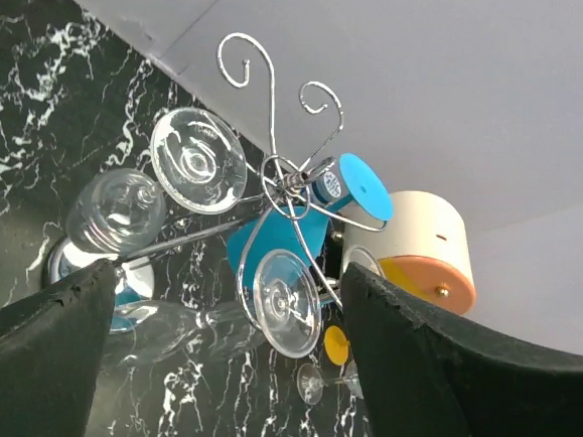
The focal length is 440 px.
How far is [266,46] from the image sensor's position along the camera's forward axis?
718 millimetres

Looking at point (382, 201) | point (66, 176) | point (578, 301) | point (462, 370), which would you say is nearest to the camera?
point (462, 370)

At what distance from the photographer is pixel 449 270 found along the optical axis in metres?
0.72

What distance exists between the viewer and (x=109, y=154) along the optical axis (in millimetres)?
519

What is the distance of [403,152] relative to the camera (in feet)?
2.91

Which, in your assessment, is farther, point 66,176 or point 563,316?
point 563,316

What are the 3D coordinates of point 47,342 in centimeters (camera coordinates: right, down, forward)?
(-5.3, 2.7, 8.8)

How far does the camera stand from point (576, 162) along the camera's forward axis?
82.3 cm

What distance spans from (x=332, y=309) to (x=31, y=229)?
540 mm

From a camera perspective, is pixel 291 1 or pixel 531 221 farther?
pixel 531 221

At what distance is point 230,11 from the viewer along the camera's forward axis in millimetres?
671

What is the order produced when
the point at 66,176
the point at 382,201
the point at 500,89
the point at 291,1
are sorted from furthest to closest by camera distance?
the point at 500,89 > the point at 291,1 > the point at 66,176 > the point at 382,201

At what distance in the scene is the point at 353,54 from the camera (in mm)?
715

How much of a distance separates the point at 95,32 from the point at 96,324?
0.54 meters

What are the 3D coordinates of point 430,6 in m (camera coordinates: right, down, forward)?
(0.192, -0.298, 0.635)

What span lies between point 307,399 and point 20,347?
695 mm

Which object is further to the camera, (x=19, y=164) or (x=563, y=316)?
(x=563, y=316)

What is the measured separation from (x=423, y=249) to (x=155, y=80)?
0.49 metres

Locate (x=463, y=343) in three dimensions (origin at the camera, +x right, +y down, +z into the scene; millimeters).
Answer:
(30, 22, 81)

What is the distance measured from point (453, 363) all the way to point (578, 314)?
3.063ft

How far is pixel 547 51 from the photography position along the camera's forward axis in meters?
0.67

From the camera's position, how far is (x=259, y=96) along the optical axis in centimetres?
77.9

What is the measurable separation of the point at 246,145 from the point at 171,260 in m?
0.25
